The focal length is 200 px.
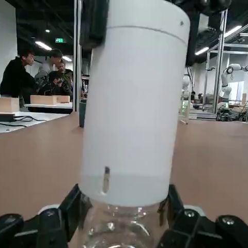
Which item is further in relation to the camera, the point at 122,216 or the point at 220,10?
the point at 220,10

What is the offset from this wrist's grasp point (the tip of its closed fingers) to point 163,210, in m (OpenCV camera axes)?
(0.023, 0.001, -0.033)

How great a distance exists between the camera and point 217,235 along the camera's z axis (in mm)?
90

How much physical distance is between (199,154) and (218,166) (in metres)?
0.094

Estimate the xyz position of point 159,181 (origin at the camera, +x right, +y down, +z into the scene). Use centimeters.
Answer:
(2.1, 3.4, 11.5)

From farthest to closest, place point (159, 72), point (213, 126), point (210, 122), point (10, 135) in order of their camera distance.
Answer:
point (210, 122) > point (213, 126) > point (10, 135) > point (159, 72)

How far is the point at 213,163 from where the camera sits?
439mm

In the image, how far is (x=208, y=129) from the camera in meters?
0.907

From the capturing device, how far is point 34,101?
7.427 ft

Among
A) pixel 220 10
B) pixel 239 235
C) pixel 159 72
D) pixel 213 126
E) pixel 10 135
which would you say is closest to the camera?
pixel 239 235

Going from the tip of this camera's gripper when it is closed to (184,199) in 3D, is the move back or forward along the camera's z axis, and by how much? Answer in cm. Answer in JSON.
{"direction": "forward", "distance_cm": 12.2}

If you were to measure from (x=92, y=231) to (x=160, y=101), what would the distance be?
3.37 inches

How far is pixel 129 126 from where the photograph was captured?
107 millimetres

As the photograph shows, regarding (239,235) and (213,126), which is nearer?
(239,235)

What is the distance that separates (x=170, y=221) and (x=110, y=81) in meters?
0.088

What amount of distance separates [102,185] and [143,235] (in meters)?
0.040

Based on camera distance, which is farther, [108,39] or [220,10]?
[220,10]

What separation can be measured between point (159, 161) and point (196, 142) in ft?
1.914

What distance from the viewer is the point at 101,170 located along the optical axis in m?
0.112

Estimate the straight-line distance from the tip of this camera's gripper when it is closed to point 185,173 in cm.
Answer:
25.5

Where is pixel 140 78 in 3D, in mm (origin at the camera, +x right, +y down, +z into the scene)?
(9, -24, 105)

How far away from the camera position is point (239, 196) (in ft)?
0.944

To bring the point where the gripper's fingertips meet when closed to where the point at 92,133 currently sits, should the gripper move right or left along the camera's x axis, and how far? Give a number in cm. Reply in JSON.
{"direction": "left", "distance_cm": 1.9}

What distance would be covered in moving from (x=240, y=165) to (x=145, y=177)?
0.412 metres

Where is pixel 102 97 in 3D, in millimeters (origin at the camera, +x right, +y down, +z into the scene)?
(-11, -14, 110)

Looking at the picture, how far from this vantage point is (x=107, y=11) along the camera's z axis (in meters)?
0.107

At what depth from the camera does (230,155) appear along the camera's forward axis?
0.510 metres
